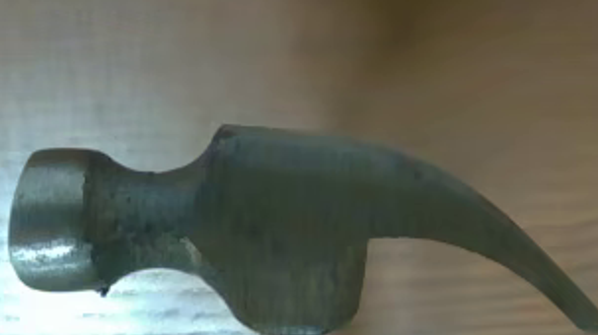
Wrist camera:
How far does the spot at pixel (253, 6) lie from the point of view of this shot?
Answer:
0.134 m, roughly.
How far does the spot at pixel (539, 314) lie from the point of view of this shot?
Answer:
0.155 m, roughly.
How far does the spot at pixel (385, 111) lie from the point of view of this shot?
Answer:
0.141 m, roughly.
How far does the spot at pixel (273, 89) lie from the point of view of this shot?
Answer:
0.139 m, roughly.
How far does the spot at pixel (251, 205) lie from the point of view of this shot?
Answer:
0.067 m, roughly.
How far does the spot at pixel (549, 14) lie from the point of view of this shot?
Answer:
0.136 m, roughly.
